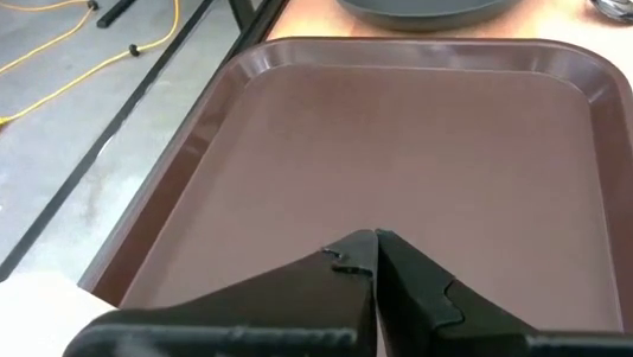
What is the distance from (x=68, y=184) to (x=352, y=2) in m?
1.863

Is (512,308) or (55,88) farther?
(55,88)

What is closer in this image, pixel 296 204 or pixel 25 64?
pixel 296 204

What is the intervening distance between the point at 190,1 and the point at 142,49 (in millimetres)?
539

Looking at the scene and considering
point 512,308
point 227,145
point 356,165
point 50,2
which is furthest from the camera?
point 50,2

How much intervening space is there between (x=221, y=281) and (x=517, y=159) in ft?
0.789

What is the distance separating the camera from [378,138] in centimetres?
33.1

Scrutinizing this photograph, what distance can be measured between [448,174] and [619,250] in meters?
0.117

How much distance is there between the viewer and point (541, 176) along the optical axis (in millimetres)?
279

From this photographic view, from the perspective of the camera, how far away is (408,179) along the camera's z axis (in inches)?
11.78

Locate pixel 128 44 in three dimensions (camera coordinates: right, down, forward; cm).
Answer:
(-122.2, -87.3, 252.4)

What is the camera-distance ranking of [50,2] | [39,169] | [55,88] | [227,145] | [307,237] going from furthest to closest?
1. [50,2]
2. [55,88]
3. [39,169]
4. [227,145]
5. [307,237]

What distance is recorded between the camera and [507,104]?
1.070 ft

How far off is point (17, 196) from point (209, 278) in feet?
6.809

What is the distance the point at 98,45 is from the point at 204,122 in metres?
2.738

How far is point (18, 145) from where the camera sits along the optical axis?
2099mm

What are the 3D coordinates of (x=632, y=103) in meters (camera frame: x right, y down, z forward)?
(0.236, -0.056, 0.278)

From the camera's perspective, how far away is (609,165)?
266 millimetres

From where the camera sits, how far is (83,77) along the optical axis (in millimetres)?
2383

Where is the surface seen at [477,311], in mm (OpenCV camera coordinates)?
(26, 21, 61)

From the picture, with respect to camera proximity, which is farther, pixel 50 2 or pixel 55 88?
pixel 50 2

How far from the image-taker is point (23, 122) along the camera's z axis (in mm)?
2216

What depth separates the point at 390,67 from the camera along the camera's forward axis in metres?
0.385
